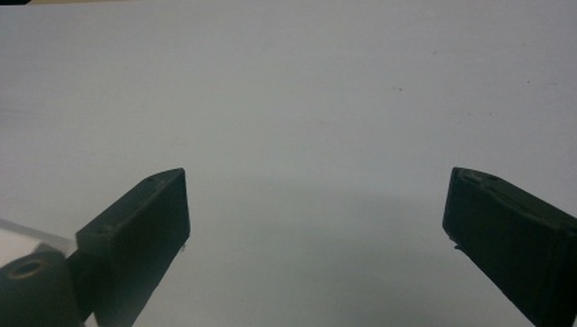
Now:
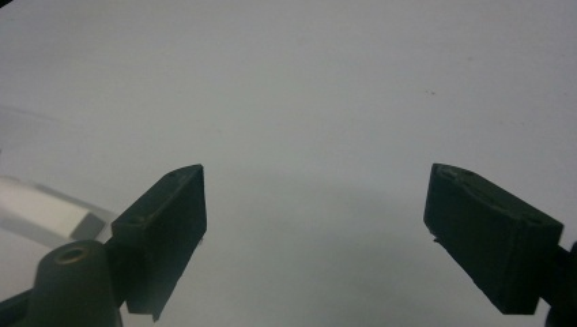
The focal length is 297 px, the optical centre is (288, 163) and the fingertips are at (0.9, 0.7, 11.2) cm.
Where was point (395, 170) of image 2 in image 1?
[377, 172]
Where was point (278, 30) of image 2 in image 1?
[243, 35]
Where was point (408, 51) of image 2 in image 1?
[375, 49]
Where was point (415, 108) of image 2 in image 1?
[389, 106]
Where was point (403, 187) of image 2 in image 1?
[393, 187]
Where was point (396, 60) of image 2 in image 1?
[363, 59]
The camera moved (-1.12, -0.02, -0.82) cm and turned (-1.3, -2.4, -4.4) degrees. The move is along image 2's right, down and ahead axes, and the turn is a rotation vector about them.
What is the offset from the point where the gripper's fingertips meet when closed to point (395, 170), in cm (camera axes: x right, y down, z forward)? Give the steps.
Match in image 1: (377, 172)
Lens distortion: small
With the camera's turn undone = (377, 172) rotated by (1.3, 2.4, 4.4) degrees = (390, 173)
Disparity in x = 390 − 395 = -5 px, too small to triangulate
Estimated depth ≈ 18.0 cm
Right of the camera = (x − centre x) × depth ÷ focal length = (395 − 288) × 18.0 ÷ 297 = 6.5 cm
Down from the camera = (y − centre y) × depth ÷ focal length = (170 − 163) × 18.0 ÷ 297 = 0.4 cm
From the fingertips = (right, down, depth) − fingertips = (6.5, 0.4, 18.0) − (0.9, 0.7, 11.2) = (5.6, -0.3, 6.8) cm
Between the fingers? no
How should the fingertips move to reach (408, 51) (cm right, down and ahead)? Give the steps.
Match in image 1: (375, 49)
Lens distortion: small
With the camera's turn undone = (375, 49) rotated by (1.3, 2.4, 4.4) degrees = (399, 47)
Disparity in x = 399 − 408 = -9 px, too small to triangulate
Estimated depth ≈ 24.3 cm
Right of the camera ≈ 10.0 cm
Down from the camera ≈ -9.2 cm
From the fingertips = (right, down, depth) − fingertips = (10.0, -9.2, 24.3) − (0.9, 0.7, 11.2) = (9.1, -9.9, 13.1) cm
Between the fingers? no
